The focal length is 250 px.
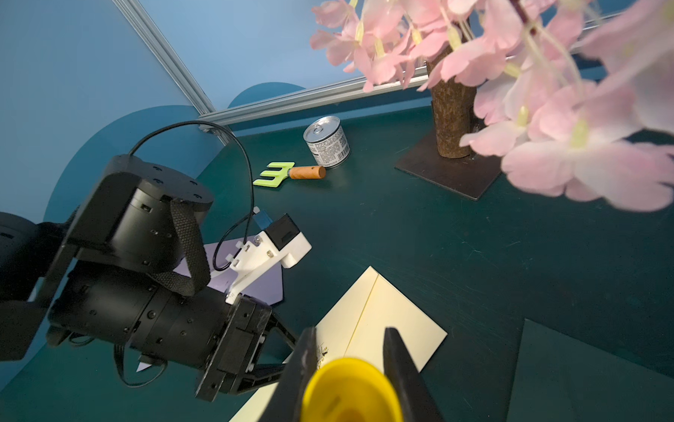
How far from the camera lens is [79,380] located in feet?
1.30

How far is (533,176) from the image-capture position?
0.10 meters

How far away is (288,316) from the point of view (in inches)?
13.02

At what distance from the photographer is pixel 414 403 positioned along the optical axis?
0.07 m

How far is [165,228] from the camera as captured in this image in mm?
183

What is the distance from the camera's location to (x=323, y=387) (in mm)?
73

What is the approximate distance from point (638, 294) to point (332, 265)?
30.0 cm

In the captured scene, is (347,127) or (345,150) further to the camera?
(347,127)

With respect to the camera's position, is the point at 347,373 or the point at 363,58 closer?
the point at 347,373

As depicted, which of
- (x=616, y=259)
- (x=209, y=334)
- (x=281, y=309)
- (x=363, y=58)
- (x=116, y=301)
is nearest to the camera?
(x=363, y=58)

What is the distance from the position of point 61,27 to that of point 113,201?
2.109ft

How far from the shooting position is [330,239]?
15.23 inches

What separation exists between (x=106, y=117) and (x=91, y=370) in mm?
485

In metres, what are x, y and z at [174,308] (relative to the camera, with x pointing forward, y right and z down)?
(0.199, -0.124, 0.069)

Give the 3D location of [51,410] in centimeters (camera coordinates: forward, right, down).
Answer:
(38.0, -40.5, 26.3)

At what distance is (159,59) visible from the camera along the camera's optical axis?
2.179 ft

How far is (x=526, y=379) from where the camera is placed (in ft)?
0.68

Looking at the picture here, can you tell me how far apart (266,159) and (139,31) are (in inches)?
16.89

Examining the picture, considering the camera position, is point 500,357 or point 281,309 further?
point 281,309

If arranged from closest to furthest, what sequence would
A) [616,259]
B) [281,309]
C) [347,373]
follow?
[347,373]
[616,259]
[281,309]

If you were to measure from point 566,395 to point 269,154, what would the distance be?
647 mm

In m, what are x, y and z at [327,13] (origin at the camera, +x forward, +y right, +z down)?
(0.172, -0.007, -0.129)

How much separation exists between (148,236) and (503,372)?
11.66 inches
